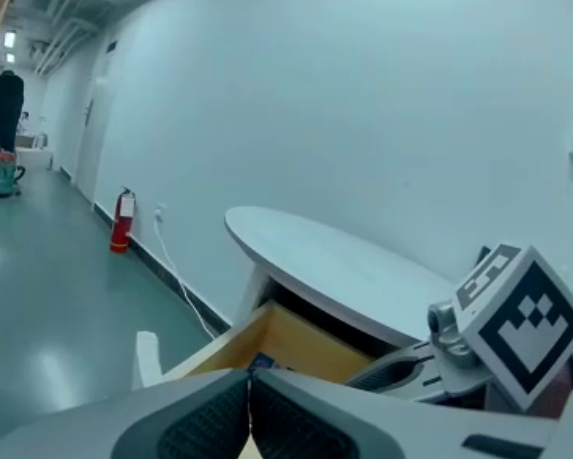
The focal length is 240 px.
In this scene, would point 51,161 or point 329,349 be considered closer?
point 329,349

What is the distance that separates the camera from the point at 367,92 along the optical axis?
2.762 feet

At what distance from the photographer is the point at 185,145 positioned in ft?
4.299

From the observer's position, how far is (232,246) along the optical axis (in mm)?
1135

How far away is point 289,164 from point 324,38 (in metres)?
0.589

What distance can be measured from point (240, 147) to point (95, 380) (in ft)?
3.946

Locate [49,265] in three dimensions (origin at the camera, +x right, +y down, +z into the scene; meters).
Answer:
(-1.474, 0.202, 1.059)

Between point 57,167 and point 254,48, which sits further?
point 57,167

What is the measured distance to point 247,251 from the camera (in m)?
0.299

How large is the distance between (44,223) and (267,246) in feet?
7.602

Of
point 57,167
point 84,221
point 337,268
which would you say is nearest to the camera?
point 337,268

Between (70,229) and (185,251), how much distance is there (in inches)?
49.55

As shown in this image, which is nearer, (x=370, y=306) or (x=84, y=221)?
(x=370, y=306)

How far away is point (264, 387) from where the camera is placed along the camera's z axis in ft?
0.277

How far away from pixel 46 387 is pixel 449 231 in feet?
4.953

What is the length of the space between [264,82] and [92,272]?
1497mm

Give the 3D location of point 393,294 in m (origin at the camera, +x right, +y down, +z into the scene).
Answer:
(0.161, 0.093, 0.339)

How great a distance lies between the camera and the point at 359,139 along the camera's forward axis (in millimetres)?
860

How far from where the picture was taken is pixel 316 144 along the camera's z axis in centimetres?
93.9

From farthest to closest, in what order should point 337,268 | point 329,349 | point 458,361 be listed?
point 329,349 > point 337,268 > point 458,361

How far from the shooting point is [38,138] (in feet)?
10.810

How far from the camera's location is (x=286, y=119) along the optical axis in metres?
1.000

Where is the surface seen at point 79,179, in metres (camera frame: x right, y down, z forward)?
(-2.597, -0.714, 2.370)
